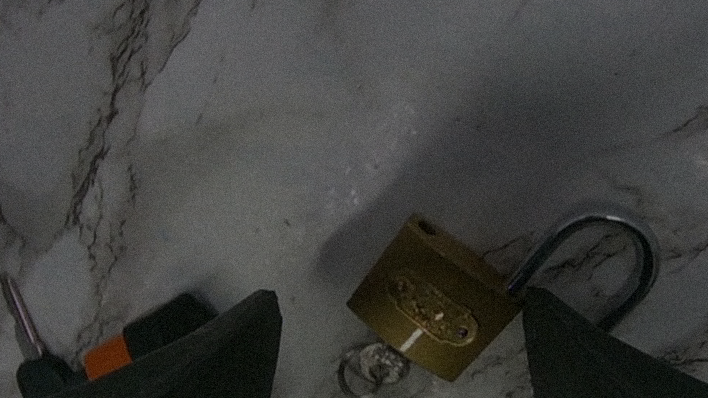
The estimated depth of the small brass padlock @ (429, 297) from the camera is 14.3 cm.
